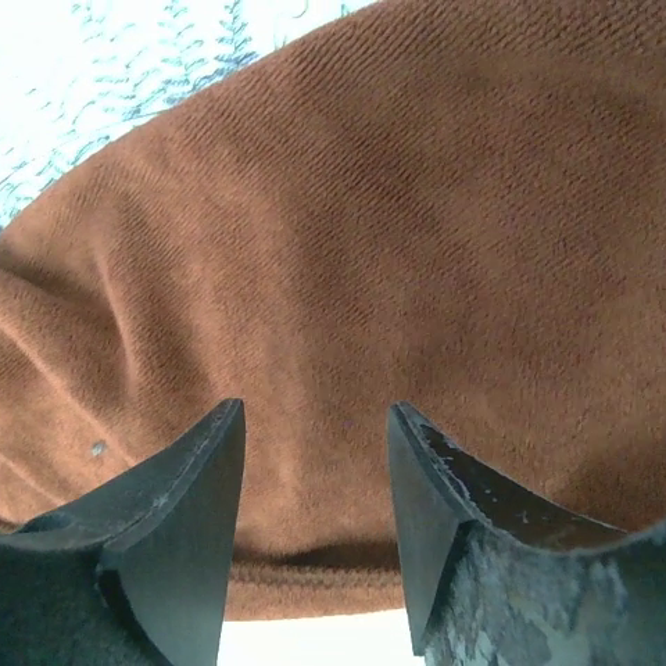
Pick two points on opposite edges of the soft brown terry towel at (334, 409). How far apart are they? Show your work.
Actual size: about 15.6 cm
Opposite edges: (265, 59), (375, 610)
Size in pixels = sqrt((375 - 265)^2 + (610 - 59)^2) = 562 px
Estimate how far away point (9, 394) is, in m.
0.214
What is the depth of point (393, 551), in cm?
18.1
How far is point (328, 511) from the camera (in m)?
0.180
